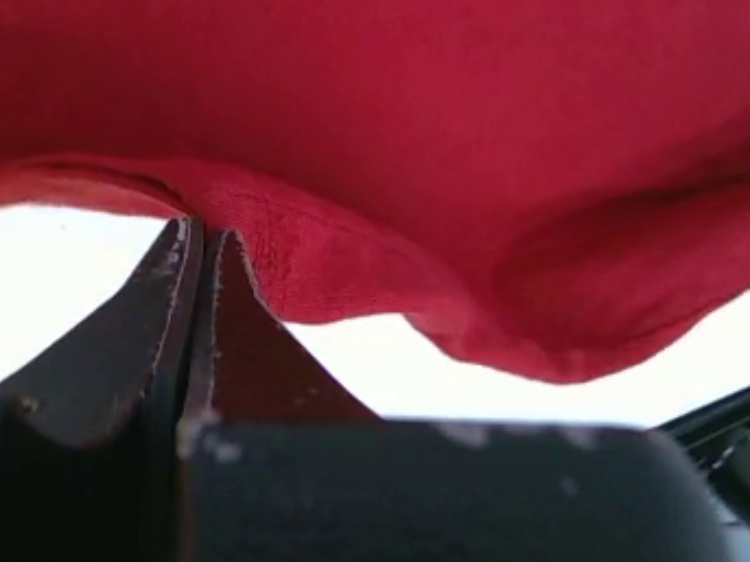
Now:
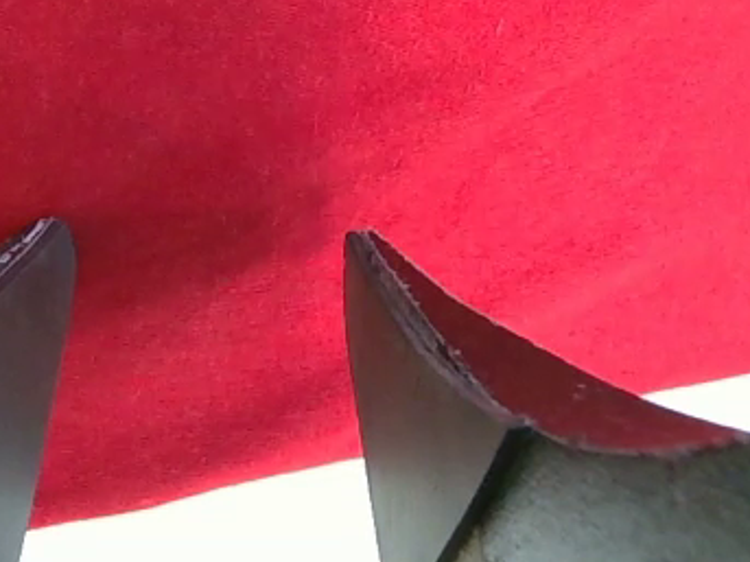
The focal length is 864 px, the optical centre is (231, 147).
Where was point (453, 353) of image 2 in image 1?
on the gripper
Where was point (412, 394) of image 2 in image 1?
on the gripper
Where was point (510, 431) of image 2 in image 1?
on the gripper
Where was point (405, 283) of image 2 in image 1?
on the gripper
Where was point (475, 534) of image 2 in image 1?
on the gripper
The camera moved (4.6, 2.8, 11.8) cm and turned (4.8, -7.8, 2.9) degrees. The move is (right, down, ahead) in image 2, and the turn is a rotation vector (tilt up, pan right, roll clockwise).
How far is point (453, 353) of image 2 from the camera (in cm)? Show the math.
Same point in image 1: it moves with the camera, so can't triangulate
Estimated depth ≈ 8.9 cm
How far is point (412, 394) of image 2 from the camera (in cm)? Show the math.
Same point in image 1: it moves with the camera, so can't triangulate
Estimated depth ≈ 9.2 cm
